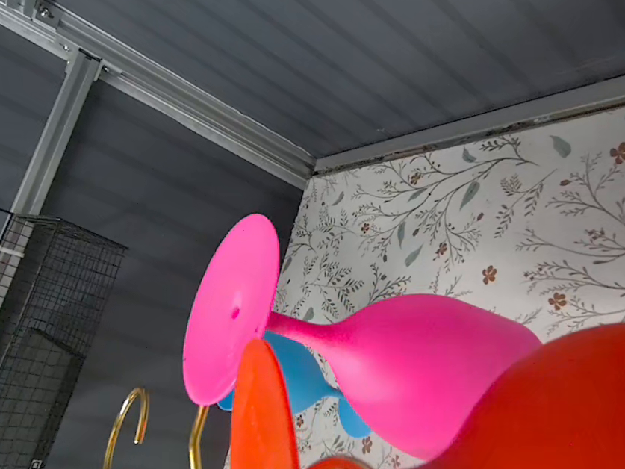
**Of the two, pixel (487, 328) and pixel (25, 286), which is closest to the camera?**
Pixel (487, 328).

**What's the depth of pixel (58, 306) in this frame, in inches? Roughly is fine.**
26 inches.

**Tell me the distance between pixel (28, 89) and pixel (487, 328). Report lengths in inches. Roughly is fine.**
26 inches.

